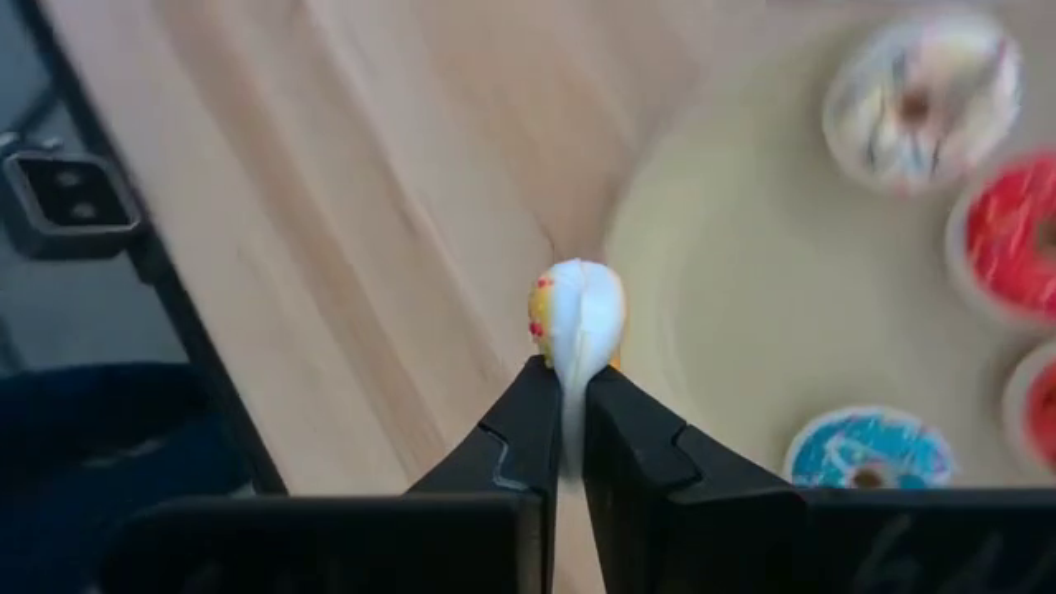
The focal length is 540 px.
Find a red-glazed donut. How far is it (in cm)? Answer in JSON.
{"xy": [1010, 221], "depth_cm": 15.1}
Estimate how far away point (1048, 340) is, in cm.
16.2
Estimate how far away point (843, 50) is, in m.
0.18
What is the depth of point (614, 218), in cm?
20.6
